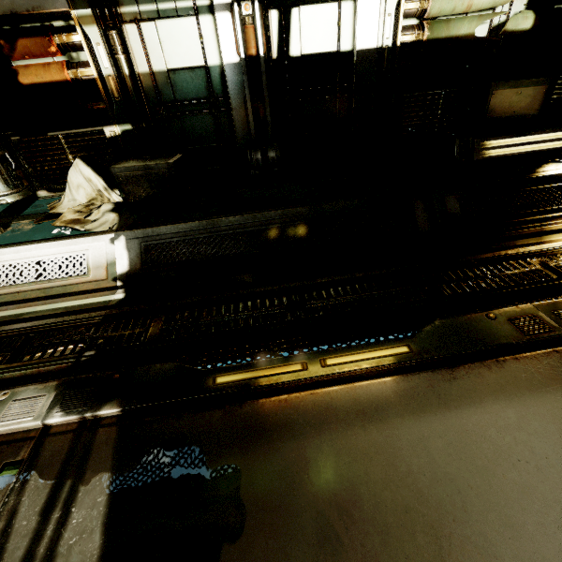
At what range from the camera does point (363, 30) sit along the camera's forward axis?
4025 millimetres

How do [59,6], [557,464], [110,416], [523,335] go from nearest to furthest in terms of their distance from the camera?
1. [557,464]
2. [110,416]
3. [523,335]
4. [59,6]

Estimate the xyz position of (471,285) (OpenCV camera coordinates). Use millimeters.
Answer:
(1701, 43, 2647)

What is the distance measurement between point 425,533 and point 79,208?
4.53 m

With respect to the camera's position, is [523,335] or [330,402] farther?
[523,335]

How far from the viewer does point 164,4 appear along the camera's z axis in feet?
12.1

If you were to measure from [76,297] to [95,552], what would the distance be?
7.94 ft

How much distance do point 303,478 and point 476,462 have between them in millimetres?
892

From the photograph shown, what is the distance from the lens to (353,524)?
136 cm

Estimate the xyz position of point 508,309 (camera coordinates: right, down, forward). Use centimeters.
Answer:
(178, 23, 232)

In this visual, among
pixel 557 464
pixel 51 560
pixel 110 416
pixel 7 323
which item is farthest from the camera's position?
pixel 7 323

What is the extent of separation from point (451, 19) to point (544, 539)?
560 centimetres

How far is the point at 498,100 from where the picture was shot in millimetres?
3883

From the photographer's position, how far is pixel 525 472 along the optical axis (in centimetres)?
146

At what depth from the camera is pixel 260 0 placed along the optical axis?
378cm

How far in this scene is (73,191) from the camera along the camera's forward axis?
4.04 metres

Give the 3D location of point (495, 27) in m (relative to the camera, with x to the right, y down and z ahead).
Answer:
(3.10, -3.65, 4.36)

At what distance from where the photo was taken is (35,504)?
5.13 ft

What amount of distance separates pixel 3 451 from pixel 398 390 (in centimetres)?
246

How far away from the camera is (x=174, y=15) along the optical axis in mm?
3752

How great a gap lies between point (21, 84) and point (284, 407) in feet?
17.1

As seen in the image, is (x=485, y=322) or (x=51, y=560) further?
(x=485, y=322)

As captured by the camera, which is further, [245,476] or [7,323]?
[7,323]
